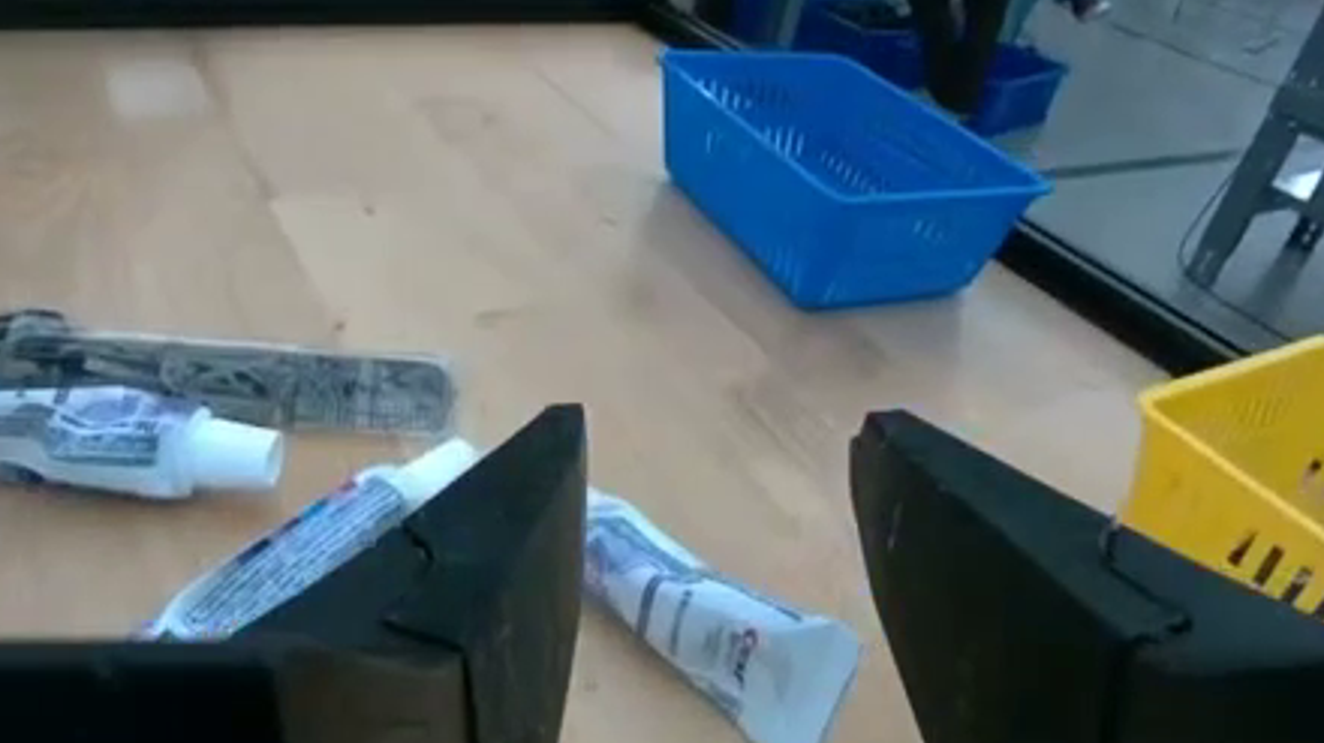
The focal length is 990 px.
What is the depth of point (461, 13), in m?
0.63
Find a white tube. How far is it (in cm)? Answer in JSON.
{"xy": [130, 440], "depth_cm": 24.3}
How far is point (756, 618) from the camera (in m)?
0.21
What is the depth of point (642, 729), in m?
0.22
